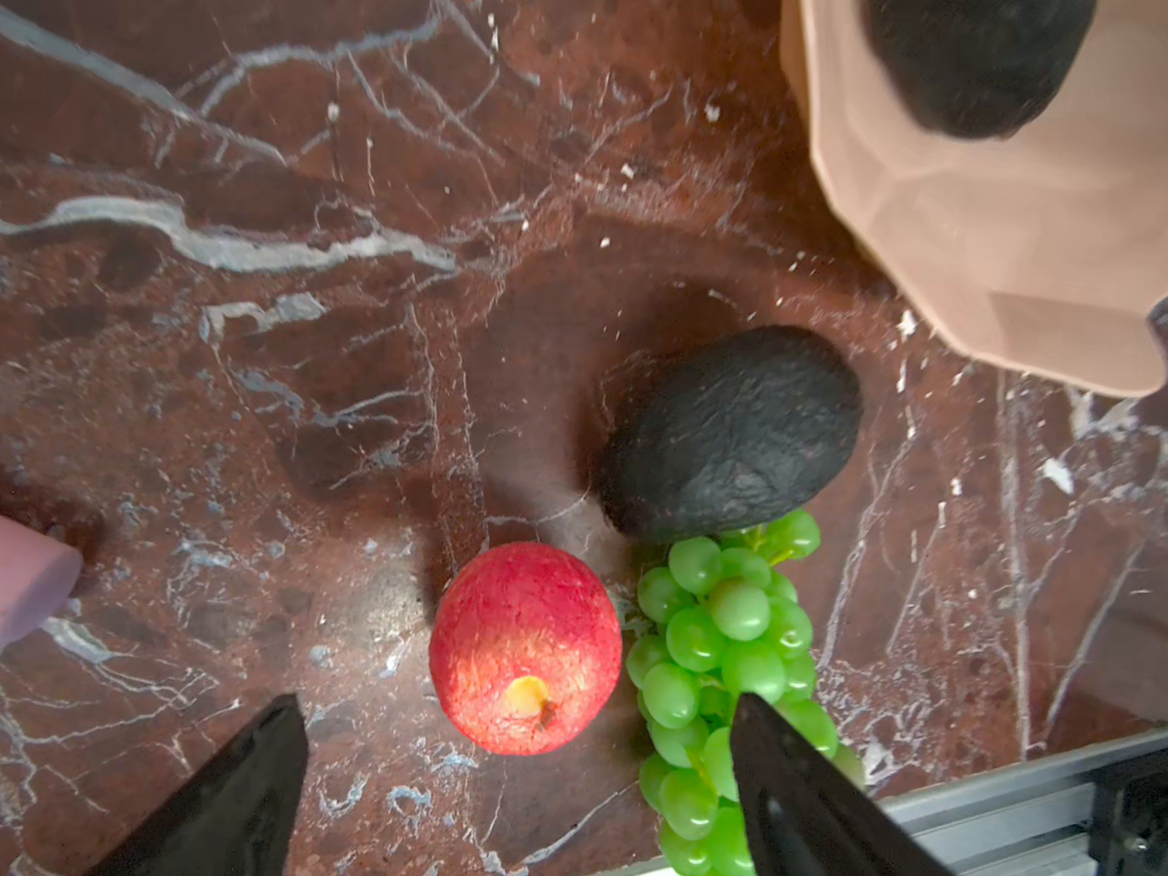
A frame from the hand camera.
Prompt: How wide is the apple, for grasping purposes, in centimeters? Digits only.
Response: 5.5

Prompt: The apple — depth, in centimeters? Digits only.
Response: 13.4

